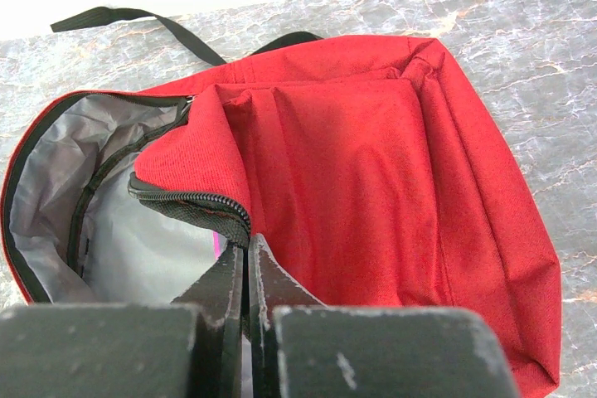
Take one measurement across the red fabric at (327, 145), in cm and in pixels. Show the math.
True span ≈ 35.2 cm
Endpoints: (184, 79), (554, 252)
Span in pixels = √((554 − 184)² + (252 − 79)²) = 408 px
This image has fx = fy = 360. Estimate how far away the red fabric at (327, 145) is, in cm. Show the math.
Distance from the camera = focal length × true span / span in pixels = 360 × 35.2 / 408 = 31.1 cm
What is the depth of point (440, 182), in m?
0.312
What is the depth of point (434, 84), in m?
0.321
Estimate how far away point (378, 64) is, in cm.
34.2
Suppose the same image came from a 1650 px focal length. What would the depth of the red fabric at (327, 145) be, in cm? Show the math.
Distance from the camera = focal length × true span / span in pixels = 1650 × 35.2 / 408 = 142.4 cm
